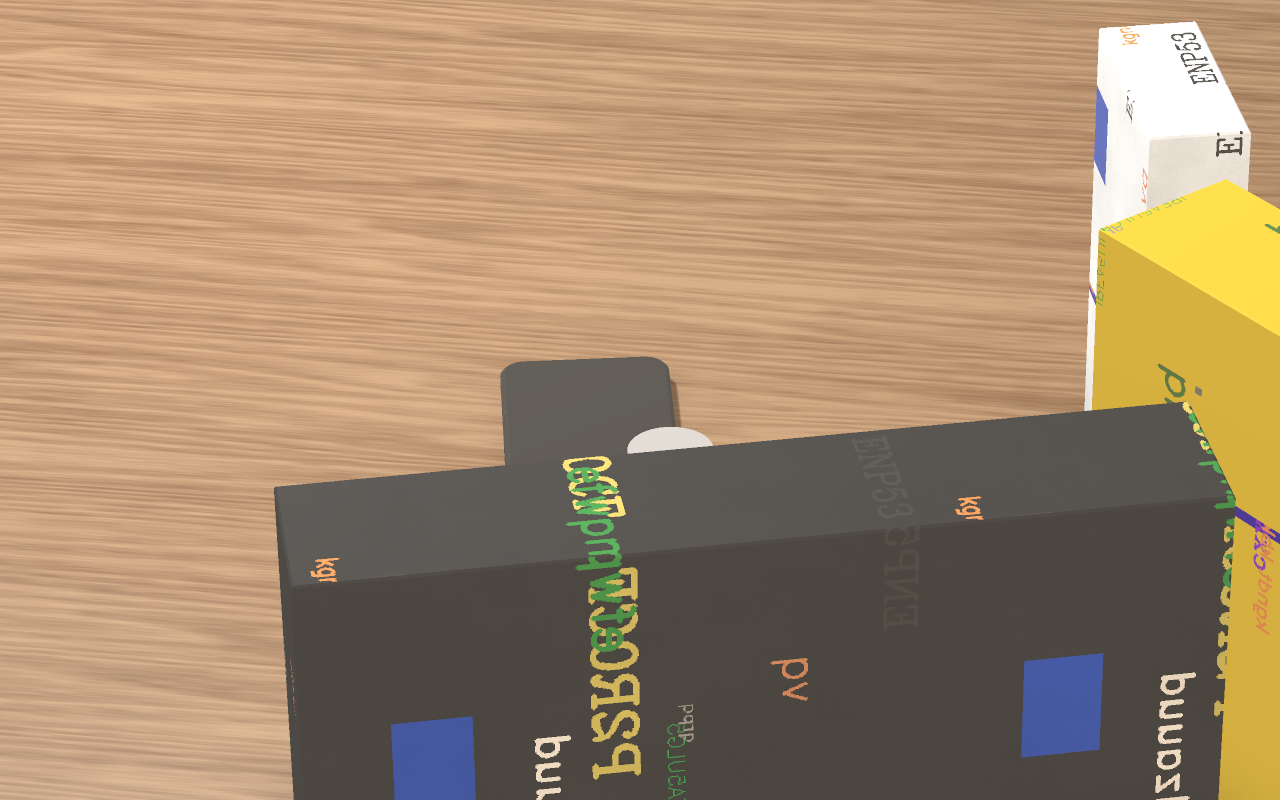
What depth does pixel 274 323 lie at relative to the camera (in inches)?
79.02

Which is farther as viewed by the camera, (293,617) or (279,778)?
(279,778)

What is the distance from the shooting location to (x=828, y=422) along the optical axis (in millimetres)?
1933

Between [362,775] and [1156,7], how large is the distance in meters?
0.871

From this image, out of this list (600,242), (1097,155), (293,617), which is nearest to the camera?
(293,617)

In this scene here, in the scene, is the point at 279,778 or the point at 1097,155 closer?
the point at 279,778

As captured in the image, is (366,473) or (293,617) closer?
(293,617)

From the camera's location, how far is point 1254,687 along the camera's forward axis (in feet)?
5.409

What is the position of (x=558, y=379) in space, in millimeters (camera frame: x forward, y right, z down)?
(1949, -33, -8)

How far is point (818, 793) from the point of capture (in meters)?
1.523

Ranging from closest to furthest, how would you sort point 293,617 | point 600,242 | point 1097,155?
1. point 293,617
2. point 1097,155
3. point 600,242

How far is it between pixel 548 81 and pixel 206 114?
0.155m

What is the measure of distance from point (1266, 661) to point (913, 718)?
178 mm

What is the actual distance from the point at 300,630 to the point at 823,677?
16.5 centimetres

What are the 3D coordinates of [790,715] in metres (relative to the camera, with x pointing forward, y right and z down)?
(1.506, 0.047, 0.098)

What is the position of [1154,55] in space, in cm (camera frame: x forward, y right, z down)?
(181.2, 19.3, -12.9)

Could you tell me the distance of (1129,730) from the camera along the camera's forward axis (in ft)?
5.017

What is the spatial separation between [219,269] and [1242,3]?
516 millimetres

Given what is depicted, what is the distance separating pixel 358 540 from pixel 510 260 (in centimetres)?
58.4

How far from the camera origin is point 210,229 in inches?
81.75

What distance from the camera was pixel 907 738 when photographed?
151.7cm

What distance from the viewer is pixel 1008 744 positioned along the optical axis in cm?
152.5

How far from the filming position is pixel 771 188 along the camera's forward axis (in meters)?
2.100
